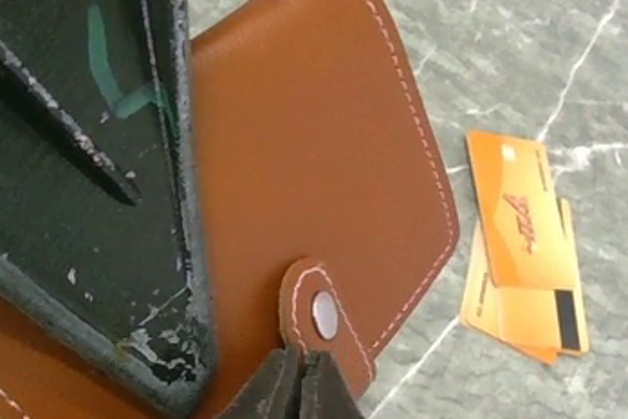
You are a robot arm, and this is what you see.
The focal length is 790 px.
### Could you figure out which of the card at pixel column 531, row 253 and the brown cover at pixel column 323, row 185 is farther away?
1. the brown cover
2. the card
2

### Give me a length estimate for the card at pixel column 531, row 253.
1. 4 cm
2. 8 cm
2

### Judging from the image, how far is the card at pixel column 531, row 253 from the brown cover at pixel column 323, row 185?
1. 44 cm
2. 116 cm
3. 27 cm
4. 71 cm
3

